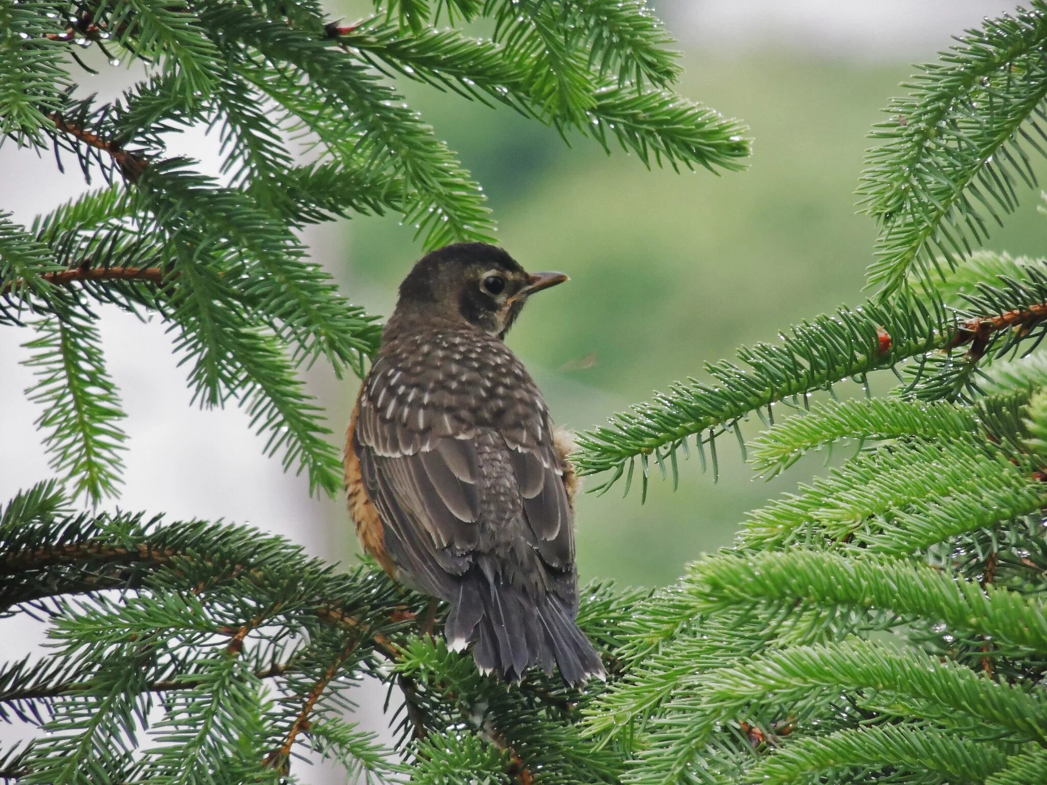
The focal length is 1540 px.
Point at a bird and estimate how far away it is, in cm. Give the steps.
Pixel: (470, 469)
Endpoints: (426, 255), (514, 679)
Size in the image = √((514 - 426)² + (679 - 255)²) = 433 px
Physical size ≈ 16.5 cm
Depth = focal length × physical size / size in the image = 1540 × 16.5 / 433 = 58.7 cm
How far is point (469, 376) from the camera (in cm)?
62.0
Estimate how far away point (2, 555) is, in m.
0.469
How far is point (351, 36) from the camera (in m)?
0.495
